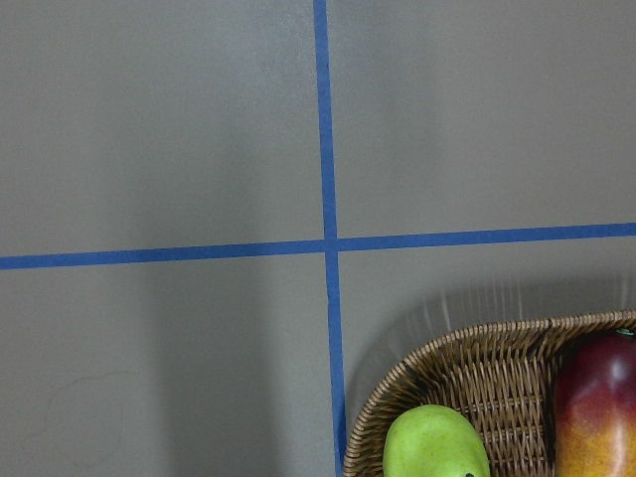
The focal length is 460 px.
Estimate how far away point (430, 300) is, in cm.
35.4
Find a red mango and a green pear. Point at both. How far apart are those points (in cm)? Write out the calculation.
Red mango: pixel (594, 382), depth ≈ 29.7 cm
Green pear: pixel (431, 441), depth ≈ 28.5 cm
Difference across the image ≈ 11.4 cm
Depth difference = 29.7 − 28.5 = 1.2 cm
Total distance = √(difference across the image² + depth difference²) = √(11.4² + 1.2²) = 11.5 cm
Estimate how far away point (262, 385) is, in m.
0.355
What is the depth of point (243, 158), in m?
0.358
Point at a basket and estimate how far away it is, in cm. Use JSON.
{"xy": [491, 372], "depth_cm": 34.4}
